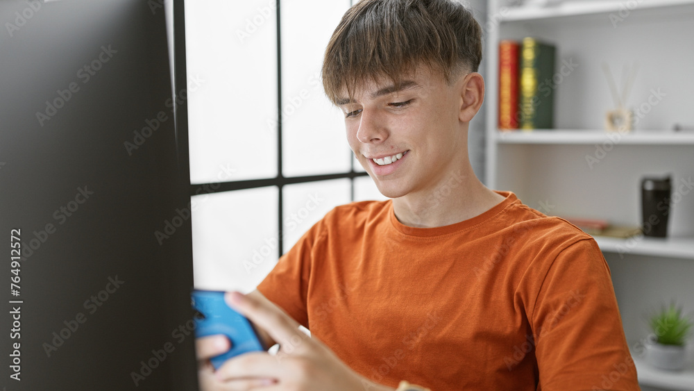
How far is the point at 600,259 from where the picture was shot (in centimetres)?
86

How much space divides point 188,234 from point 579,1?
211cm

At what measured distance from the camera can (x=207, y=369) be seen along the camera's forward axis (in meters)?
0.40

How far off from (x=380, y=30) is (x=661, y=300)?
1.77 meters

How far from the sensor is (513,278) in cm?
90

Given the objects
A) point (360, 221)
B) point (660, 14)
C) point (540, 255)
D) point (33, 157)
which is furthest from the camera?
point (660, 14)

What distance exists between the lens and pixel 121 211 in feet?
1.35

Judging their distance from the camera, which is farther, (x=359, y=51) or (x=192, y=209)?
(x=192, y=209)

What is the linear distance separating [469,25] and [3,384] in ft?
2.87

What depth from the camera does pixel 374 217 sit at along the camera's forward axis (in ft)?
3.80

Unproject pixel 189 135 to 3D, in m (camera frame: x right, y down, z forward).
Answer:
(-0.35, -0.13, 1.25)

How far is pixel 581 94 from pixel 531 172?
0.37m

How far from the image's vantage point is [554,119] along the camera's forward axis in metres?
2.24

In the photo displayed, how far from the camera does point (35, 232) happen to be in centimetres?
44

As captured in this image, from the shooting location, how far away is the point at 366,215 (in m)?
1.18

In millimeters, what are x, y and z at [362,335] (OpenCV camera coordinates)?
(28, 246, 999)

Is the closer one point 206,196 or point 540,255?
point 540,255

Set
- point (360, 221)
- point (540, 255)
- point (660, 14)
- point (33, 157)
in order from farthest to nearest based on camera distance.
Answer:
point (660, 14)
point (360, 221)
point (540, 255)
point (33, 157)

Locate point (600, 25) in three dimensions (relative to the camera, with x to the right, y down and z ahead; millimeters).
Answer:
(953, -639, 2129)

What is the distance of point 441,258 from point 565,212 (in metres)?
1.48

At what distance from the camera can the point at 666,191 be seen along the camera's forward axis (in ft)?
6.26

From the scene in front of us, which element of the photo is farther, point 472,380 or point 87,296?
point 472,380

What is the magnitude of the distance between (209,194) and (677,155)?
167 cm
